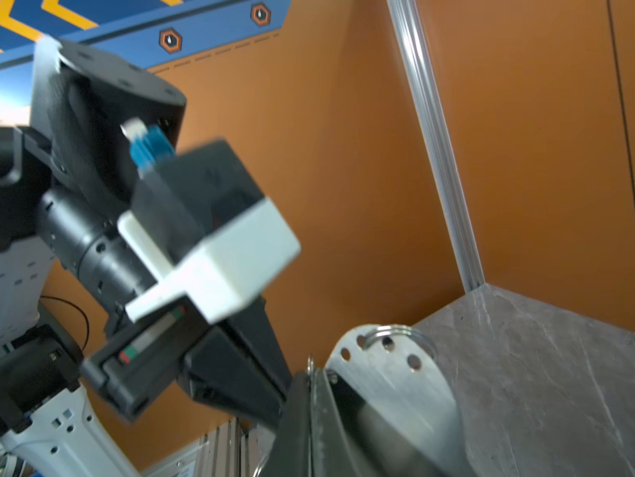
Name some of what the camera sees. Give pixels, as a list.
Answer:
- keyring [398,330]

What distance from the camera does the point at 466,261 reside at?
0.78 meters

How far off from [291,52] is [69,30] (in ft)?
1.40

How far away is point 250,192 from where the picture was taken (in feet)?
0.28

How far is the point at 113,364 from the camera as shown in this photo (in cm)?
11.1

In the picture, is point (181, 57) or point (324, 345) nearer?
point (181, 57)

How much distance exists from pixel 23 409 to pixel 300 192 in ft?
1.73

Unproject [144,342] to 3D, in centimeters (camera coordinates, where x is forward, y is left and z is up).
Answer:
(11.9, 7.8, -4.4)

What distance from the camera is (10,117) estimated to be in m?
0.47

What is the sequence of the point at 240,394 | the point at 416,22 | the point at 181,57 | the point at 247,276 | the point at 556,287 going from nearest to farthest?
1. the point at 247,276
2. the point at 240,394
3. the point at 181,57
4. the point at 556,287
5. the point at 416,22

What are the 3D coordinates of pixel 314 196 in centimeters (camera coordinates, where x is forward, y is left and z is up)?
(65.2, 0.8, 9.8)

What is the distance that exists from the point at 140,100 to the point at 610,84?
60.3 centimetres

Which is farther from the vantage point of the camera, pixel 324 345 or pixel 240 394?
pixel 324 345

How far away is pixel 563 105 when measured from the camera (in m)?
0.46

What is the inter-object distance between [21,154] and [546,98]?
0.68 meters

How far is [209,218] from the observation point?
0.07 meters

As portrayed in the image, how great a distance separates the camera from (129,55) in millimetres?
513

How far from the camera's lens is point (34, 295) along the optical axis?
0.23 meters
